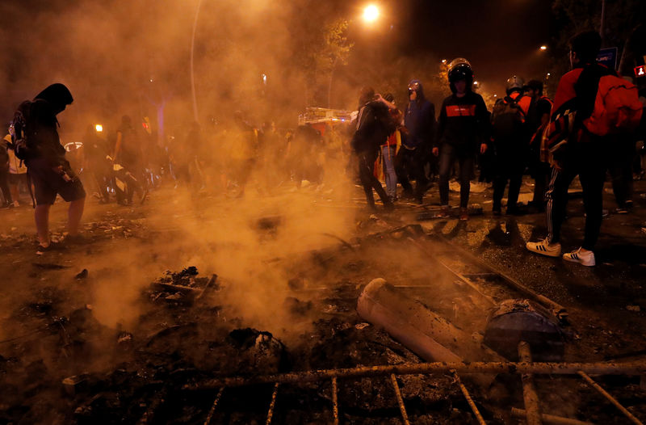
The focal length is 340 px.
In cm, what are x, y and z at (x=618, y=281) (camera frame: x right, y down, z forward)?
(232, 54, 267)

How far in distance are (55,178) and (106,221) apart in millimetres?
2092

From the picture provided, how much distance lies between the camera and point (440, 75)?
39.6 metres

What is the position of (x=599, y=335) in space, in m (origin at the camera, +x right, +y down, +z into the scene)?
(1.63, 0.72, 2.00)

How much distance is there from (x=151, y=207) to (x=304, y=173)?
158 inches

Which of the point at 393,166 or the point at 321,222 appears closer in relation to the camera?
the point at 321,222

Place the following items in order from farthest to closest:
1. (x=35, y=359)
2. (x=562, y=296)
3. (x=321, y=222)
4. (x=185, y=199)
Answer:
(x=185, y=199) > (x=321, y=222) > (x=562, y=296) > (x=35, y=359)

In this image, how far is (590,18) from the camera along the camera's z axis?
21.0 meters

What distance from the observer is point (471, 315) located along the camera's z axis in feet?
7.60

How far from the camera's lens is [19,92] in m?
6.39

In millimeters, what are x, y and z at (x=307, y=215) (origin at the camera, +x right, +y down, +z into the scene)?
(-253, 45, 5477)

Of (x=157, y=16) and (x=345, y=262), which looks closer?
(x=345, y=262)

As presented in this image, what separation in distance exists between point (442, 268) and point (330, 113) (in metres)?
11.2

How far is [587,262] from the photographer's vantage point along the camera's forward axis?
117 inches

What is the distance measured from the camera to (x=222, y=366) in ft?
6.20

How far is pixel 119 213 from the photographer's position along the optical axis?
22.2ft

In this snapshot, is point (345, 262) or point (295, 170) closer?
point (345, 262)

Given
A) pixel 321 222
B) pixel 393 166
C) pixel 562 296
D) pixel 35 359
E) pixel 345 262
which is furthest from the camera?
pixel 393 166

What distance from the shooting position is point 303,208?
604 centimetres

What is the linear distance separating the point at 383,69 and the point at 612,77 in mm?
32928

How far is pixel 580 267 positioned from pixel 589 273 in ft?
0.42

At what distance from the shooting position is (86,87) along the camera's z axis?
7723 mm

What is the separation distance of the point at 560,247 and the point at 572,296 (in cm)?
95
